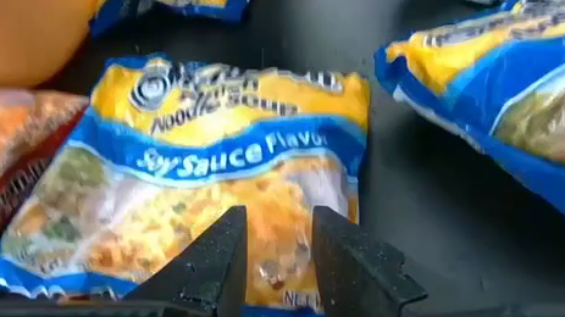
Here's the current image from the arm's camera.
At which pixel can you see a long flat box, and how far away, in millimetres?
The camera can't see the long flat box from here.

